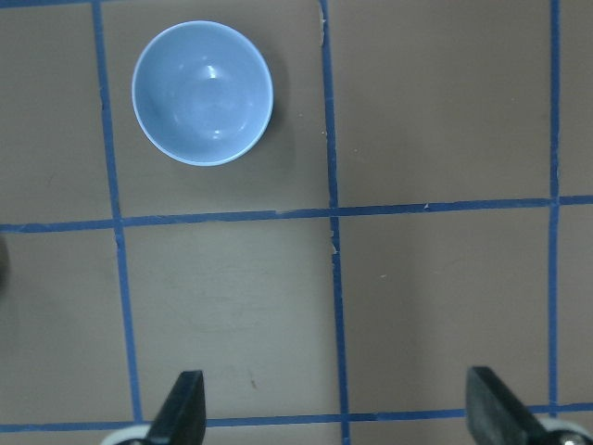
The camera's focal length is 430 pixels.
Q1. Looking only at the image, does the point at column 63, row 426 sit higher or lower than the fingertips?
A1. The point at column 63, row 426 is lower in the image.

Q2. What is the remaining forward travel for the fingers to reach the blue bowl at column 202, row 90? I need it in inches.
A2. 12.3in from the fingertips.

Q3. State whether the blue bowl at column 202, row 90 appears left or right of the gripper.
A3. Pretty sure it's left.

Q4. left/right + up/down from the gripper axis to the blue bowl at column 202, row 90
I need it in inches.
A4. You'd move 4.6in left and 6.5in up.

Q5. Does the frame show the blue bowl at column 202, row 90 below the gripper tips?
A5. No.

